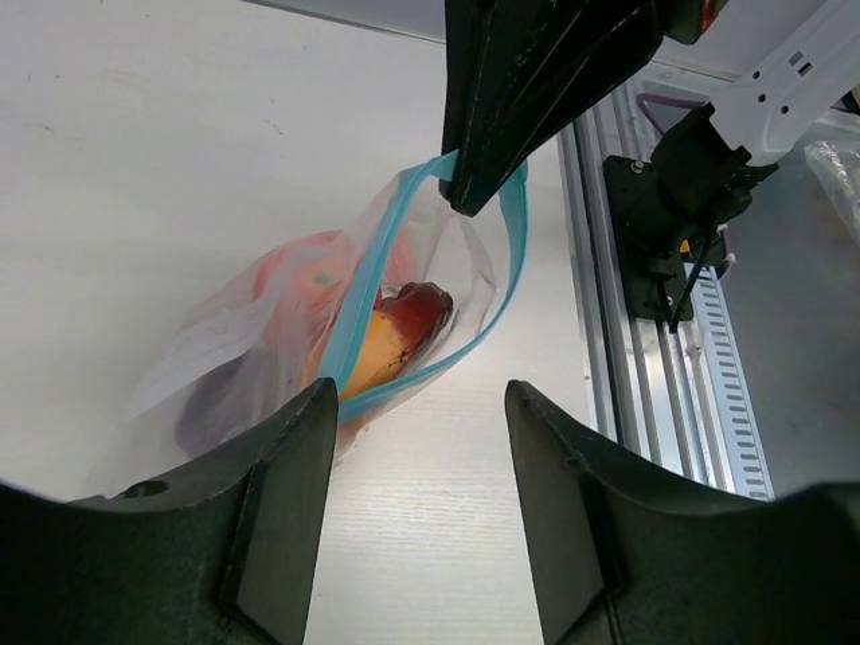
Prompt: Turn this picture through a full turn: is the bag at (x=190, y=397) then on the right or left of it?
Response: Left

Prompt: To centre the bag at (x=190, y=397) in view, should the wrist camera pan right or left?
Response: Left

